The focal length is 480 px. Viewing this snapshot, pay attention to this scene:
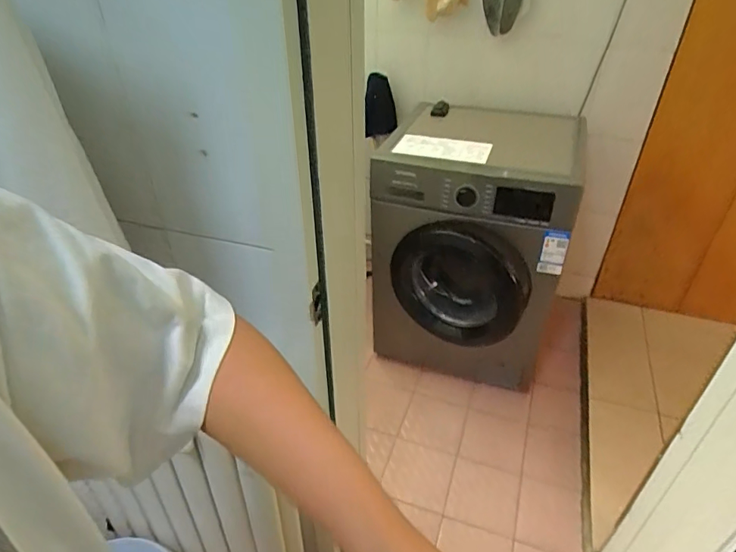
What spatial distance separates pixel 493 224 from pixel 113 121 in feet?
3.416

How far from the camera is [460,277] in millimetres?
1598

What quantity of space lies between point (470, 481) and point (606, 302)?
1.098 metres

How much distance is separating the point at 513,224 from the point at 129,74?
3.541 ft

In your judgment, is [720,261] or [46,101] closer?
[46,101]

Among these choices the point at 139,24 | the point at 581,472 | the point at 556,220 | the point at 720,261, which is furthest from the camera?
the point at 720,261

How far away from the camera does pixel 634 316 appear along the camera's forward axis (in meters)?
2.141

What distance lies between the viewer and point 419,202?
1.449 m

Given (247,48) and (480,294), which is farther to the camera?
(480,294)

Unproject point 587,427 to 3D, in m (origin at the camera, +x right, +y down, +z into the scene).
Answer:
(0.745, 0.513, 1.644)

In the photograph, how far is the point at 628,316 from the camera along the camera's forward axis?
2149mm

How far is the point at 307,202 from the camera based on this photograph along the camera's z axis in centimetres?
76.2

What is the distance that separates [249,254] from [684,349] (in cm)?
195.5

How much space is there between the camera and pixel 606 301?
2225 mm

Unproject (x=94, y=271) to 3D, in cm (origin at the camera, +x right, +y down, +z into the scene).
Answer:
(-14.6, -0.2, 25.8)

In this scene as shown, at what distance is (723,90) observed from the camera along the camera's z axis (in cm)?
160.6

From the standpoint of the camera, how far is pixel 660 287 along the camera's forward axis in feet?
6.922

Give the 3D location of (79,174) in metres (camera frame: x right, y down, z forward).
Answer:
(-0.271, -0.095, 0.456)

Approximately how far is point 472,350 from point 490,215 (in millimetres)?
512

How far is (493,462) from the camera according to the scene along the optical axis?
1659 millimetres

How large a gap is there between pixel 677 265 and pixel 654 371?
0.474 m

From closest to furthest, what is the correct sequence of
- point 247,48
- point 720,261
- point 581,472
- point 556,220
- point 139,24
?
point 247,48
point 139,24
point 556,220
point 581,472
point 720,261

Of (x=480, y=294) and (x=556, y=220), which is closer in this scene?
(x=556, y=220)
